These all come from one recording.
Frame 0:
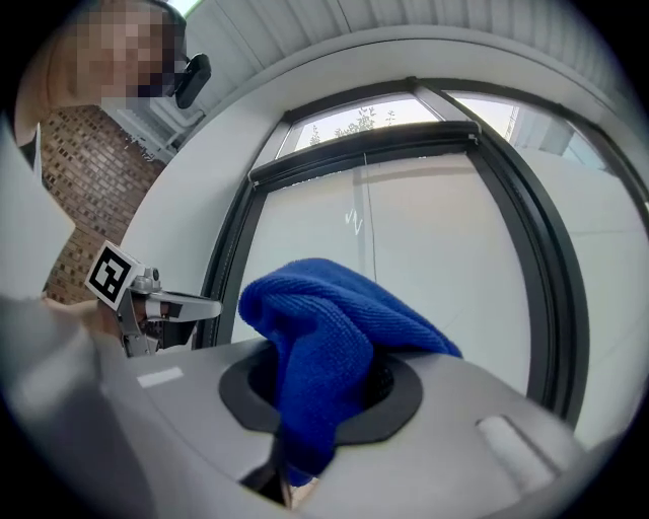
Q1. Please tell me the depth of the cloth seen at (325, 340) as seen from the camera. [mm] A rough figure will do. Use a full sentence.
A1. The cloth seen at (325, 340) has a depth from the camera of 64 millimeters.

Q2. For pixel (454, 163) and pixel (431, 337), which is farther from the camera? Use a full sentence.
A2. Looking at pixel (454, 163) and pixel (431, 337), the one further back is pixel (454, 163).

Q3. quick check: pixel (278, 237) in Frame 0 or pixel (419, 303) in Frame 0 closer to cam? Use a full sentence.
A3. Out of pixel (278, 237) in Frame 0 and pixel (419, 303) in Frame 0, closest to the camera is pixel (419, 303) in Frame 0.

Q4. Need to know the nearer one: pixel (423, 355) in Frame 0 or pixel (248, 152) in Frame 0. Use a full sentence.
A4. Comparing pixel (423, 355) in Frame 0 and pixel (248, 152) in Frame 0, the smaller distance from the camera belongs to pixel (423, 355) in Frame 0.

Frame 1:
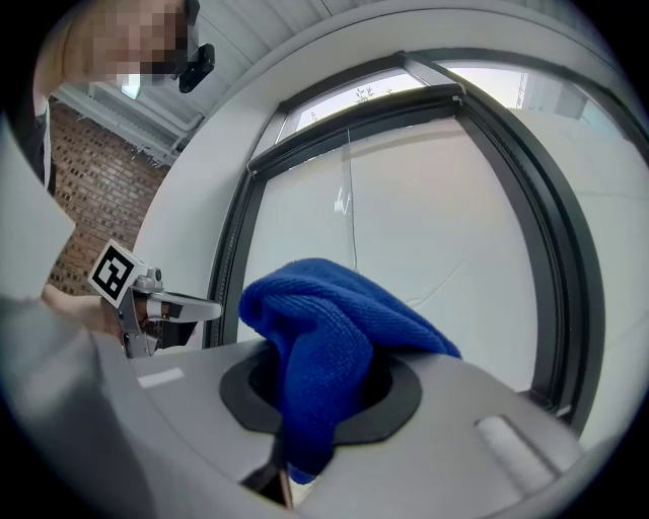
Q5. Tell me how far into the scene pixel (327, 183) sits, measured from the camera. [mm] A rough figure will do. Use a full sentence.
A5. From the viewpoint of this photo, pixel (327, 183) is 461 millimeters away.

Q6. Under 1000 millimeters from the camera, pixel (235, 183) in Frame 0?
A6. Yes

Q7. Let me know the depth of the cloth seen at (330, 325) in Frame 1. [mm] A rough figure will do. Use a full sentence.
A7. The range from the camera to the cloth seen at (330, 325) in Frame 1 is 63 millimeters.

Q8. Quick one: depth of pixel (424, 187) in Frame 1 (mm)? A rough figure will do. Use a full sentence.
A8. In camera coordinates, pixel (424, 187) in Frame 1 has a depth of 310 millimeters.

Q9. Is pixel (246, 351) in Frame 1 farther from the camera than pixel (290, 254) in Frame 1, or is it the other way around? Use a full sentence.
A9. Of pixel (246, 351) in Frame 1 and pixel (290, 254) in Frame 1, the one farther from the camera is pixel (290, 254) in Frame 1.

